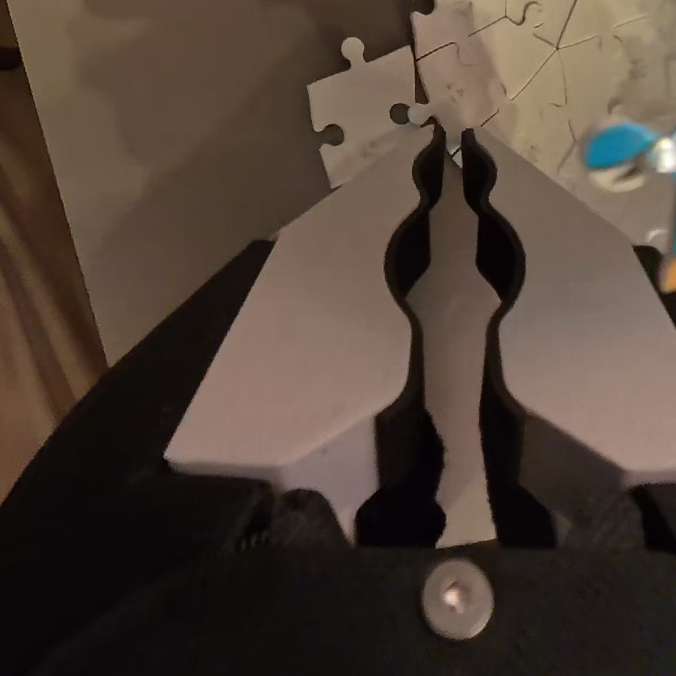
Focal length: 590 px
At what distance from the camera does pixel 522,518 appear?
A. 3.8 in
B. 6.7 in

B

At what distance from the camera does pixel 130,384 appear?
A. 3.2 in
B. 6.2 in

A

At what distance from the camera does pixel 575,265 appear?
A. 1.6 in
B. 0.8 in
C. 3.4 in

C

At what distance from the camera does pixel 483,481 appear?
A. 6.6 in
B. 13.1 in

A

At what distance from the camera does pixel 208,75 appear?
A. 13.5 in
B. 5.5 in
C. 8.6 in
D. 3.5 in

B

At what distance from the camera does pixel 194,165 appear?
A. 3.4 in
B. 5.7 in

B

